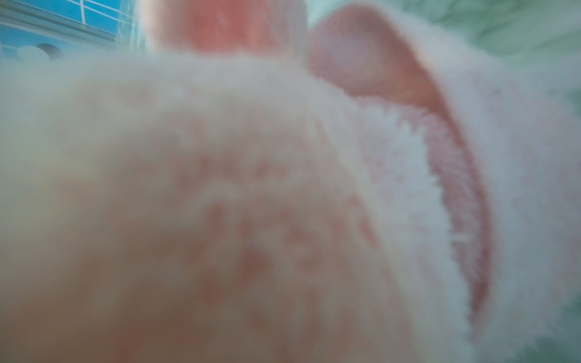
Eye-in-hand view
3D dist the point at x=443, y=103 to the point at x=71, y=45	89cm
distant one of the point at x=443, y=103, the point at x=76, y=33	The point at x=76, y=33
Distance (the point at x=76, y=33, the point at x=446, y=86)	90cm
sensor-to-point at x=470, y=103 distance	6cm
the point at x=121, y=22 depth (from camera)	53cm
sensor-to-point at x=446, y=86 distance	6cm
the point at x=109, y=24 distance to camera	56cm
the point at x=109, y=24 ↔ the point at x=470, y=103 distance	85cm
